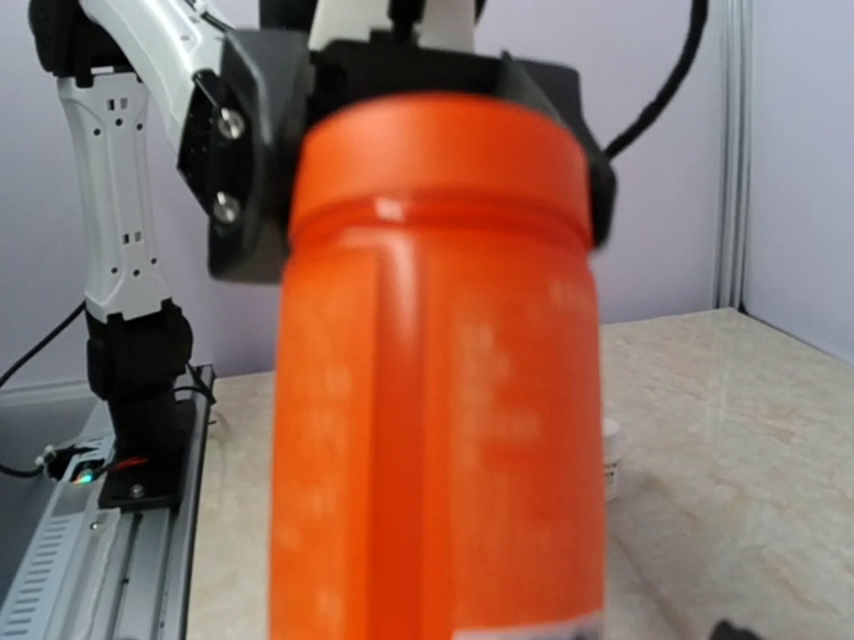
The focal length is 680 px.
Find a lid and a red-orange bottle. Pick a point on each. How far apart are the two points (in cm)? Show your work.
Lid: at (416, 143), depth ≈ 9.2 cm
Red-orange bottle: at (441, 492), depth ≈ 8.0 cm
Gap across the image ≈ 4.5 cm
Depth gap = 9.2 - 8.0 = 1.2 cm
Straight-line distance = √(gap across the image² + depth gap²) = √(4.5² + 1.2²) = 4.7 cm
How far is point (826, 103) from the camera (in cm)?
72.8
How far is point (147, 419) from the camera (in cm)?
57.4
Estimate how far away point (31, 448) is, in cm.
62.3
